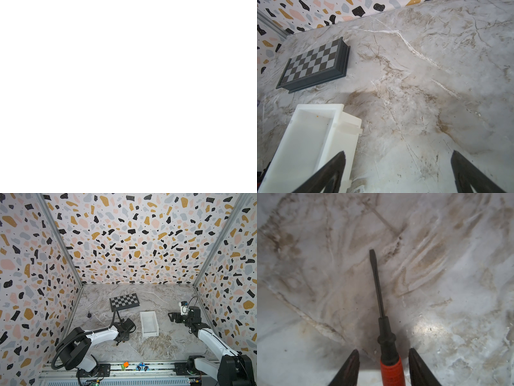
lateral offset of the bin located at (319, 107) from the gripper fingers? Reply in plain English.
Answer:
The side-to-side move that centers the gripper on the bin located at (319, 107) is 14.6 cm to the left.
With 20 cm more along my pointing direction, would I still be short of the bin located at (319, 107)?
Answer:
no
